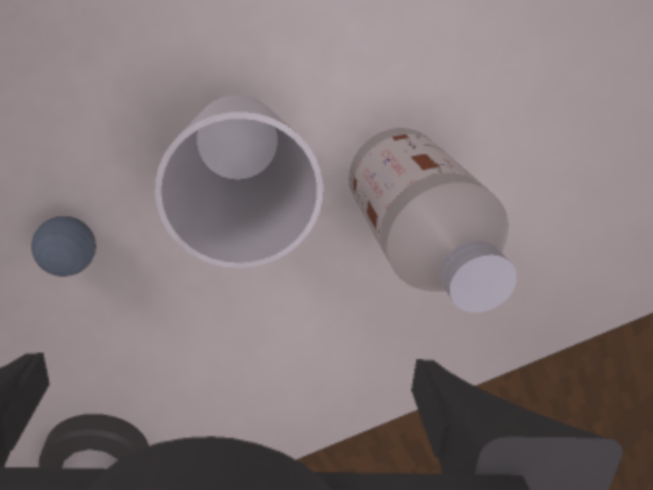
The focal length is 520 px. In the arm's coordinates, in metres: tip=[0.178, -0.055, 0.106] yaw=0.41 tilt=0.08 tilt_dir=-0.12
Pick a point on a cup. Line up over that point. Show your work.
Cup: pixel (238, 186)
Where the gripper would land: (230, 154)
Gap right in the picture ~ 0.005 m
Gap up in the picture ~ -0.019 m
Picture right, in the arm's axes = (cos(yaw), sin(yaw)) = (cos(0.41), sin(0.41)) = (0.917, 0.399)
Picture up, in the arm's axes = (-sin(yaw), cos(yaw)) = (-0.399, 0.917)
Move = gap right * picture right + gap up * picture up = 0.005 * (0.917, 0.399) + (-0.019) * (-0.399, 0.917) = (0.012, -0.015) m
Target = tip + move = (0.178, -0.055) + (0.012, -0.015) = (0.190, -0.070) m
Distance to move = sqrt(0.012**2 + (-0.015)**2) = 0.019 m
Lined up before the move (within 0.02 m)? 0.019 < 0.02, so yes
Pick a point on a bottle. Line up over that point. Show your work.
Bottle: pixel (432, 218)
Where the gripper would land: (230, 154)
Gap right in the picture ~ 0.097 m
Gap up in the picture ~ 0.003 m
Picture right, in the arm's axes = (cos(yaw), sin(yaw)) = (cos(0.41), sin(0.41)) = (0.917, 0.399)
Picture up, in the arm's axes = (-sin(yaw), cos(yaw)) = (-0.399, 0.917)
Move = gap right * picture right + gap up * picture up = 0.097 * (0.917, 0.399) + 0.003 * (-0.399, 0.917) = (0.088, 0.041) m
Target = tip + move = (0.178, -0.055) + (0.088, 0.041) = (0.266, -0.014) m
Distance to move = sqrt(0.088**2 + 0.041**2) = 0.097 m
Lined up before the move (within 0.02 m)? 0.097 >= 0.02, so no
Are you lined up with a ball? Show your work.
Ball: pixel (63, 246)
Where the gripper would land: (230, 154)
Gap right in the picture ~ -0.104 m
Gap up in the picture ~ -0.049 m
Picture right, in the arm's axes = (cos(yaw), sin(yaw)) = (cos(0.41), sin(0.41)) = (0.917, 0.399)
Picture up, in the arm's axes = (-sin(yaw), cos(yaw)) = (-0.399, 0.917)
Move = gap right * picture right + gap up * picture up = -0.104 * (0.917, 0.399) + (-0.049) * (-0.399, 0.917) = (-0.076, -0.086) m
Target = tip + move = (0.178, -0.055) + (-0.076, -0.086) = (0.102, -0.141) m
Distance to move = sqrt((-0.076)**2 + (-0.086)**2) = 0.115 m
Lined up (within 0.02 m)? 0.115 >= 0.02, so no
